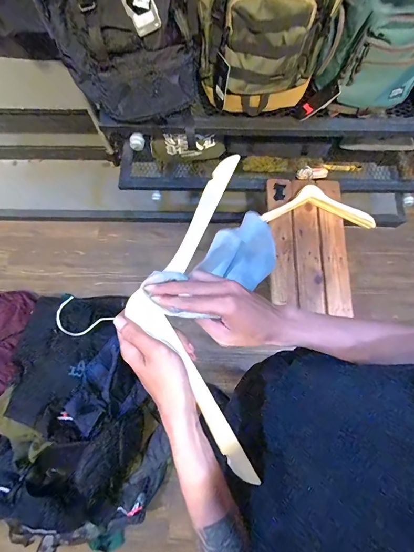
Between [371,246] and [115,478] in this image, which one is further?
[371,246]

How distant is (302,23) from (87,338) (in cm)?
123.2

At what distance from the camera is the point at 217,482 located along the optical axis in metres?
0.330

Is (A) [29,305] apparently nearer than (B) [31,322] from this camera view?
No

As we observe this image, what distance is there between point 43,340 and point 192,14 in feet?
3.911

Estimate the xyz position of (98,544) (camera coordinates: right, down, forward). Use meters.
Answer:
(-0.410, 1.016, 1.122)

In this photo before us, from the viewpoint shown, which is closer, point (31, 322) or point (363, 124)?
point (363, 124)

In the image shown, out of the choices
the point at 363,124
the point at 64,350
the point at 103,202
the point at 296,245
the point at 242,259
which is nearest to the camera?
the point at 242,259

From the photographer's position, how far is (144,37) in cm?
64.6

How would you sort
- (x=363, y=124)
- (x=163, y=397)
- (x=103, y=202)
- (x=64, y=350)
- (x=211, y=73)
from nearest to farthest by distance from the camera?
(x=163, y=397)
(x=211, y=73)
(x=363, y=124)
(x=64, y=350)
(x=103, y=202)

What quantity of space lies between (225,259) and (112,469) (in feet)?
3.486

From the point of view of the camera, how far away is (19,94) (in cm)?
126.4

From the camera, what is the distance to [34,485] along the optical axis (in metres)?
1.006

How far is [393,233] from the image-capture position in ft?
5.058

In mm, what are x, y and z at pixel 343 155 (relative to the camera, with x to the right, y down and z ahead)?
(681, -597, 1475)

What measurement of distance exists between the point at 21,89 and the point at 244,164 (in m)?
0.987

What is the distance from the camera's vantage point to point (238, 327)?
1.128 ft

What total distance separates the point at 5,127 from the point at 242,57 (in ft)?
4.266

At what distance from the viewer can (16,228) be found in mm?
1570

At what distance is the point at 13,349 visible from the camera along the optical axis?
47.42 inches

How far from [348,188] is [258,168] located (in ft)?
1.187

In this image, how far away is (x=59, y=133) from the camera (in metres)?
1.486

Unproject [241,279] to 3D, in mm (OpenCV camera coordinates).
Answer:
(55, 5, 464)
